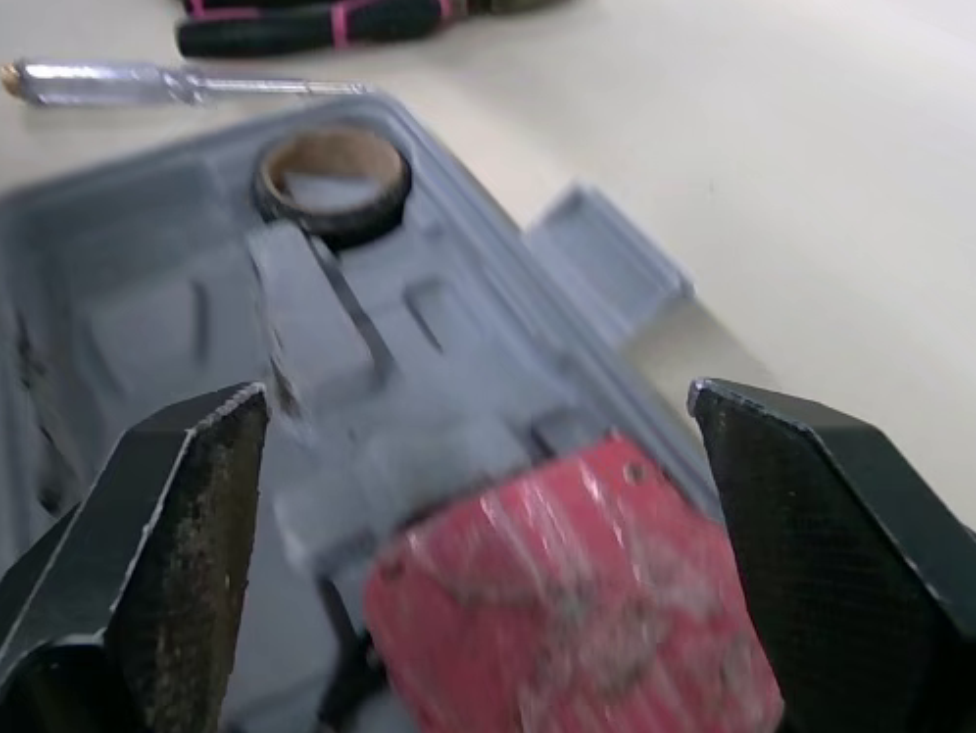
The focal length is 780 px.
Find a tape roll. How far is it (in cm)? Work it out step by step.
Location: (338, 179)
Endpoints: (266, 152), (403, 212)
Span in pixels = √((403 - 266)² + (212 - 152)²) = 150 px
Actual span ≈ 4.3 cm
Distance = focal length · actual span / span in pixels = 780 · 4.3 / 150 = 22.4 cm
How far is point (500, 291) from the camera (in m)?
0.186
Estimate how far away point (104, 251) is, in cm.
20.5
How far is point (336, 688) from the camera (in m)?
0.129
